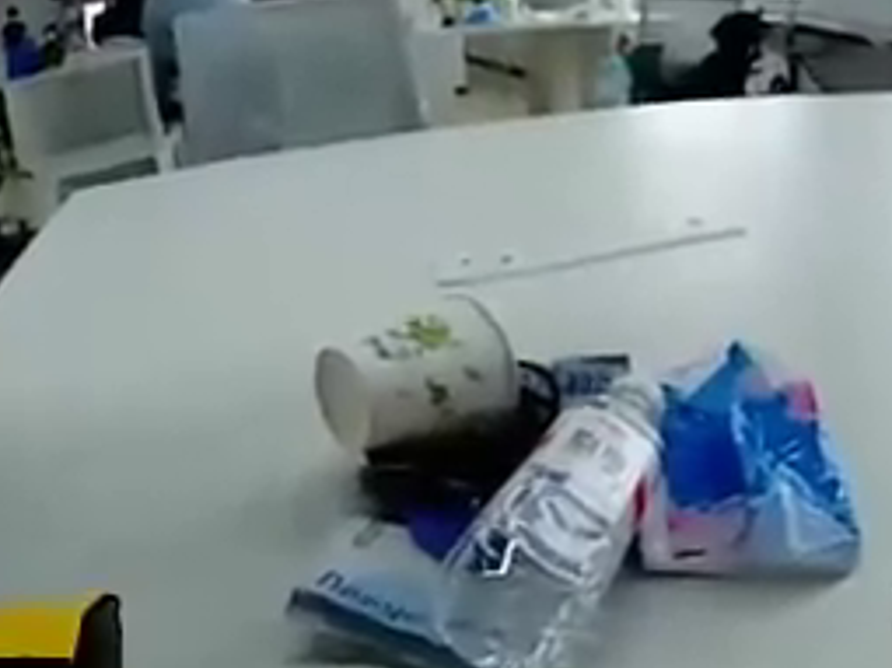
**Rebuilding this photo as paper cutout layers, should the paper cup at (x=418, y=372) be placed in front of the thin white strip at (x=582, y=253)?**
yes

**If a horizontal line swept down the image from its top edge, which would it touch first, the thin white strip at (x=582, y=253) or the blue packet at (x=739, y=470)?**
the thin white strip

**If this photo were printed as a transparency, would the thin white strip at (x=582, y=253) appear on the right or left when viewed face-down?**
left

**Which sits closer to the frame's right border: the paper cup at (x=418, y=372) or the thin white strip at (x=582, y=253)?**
the thin white strip

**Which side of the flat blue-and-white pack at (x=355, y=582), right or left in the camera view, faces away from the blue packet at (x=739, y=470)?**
left

